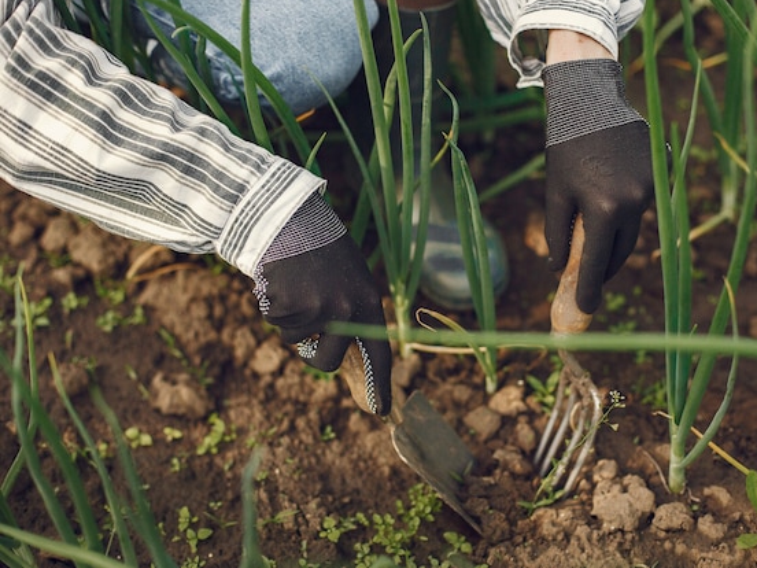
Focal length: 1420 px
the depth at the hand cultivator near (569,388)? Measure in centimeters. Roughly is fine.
Looks like 108cm.

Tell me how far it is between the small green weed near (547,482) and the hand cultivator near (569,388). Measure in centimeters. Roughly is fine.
Approximately 8cm.

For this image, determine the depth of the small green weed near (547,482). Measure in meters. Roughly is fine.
The camera is 1.05m from the small green weed near (547,482).

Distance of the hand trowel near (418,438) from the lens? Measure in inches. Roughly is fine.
42in, roughly.

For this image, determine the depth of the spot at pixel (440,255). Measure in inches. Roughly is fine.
Looks like 48in.

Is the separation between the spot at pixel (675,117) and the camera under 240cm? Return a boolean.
true

